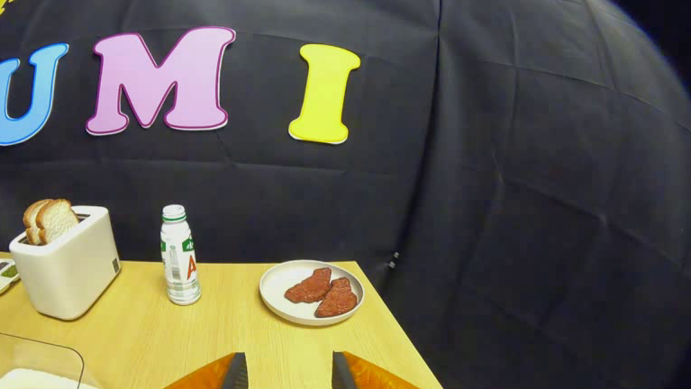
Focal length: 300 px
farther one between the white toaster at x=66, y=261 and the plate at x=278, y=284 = the plate
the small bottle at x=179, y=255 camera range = 16.5 inches
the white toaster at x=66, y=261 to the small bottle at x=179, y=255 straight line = 8.3 inches
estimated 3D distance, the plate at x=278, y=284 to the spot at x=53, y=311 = 18.2 inches
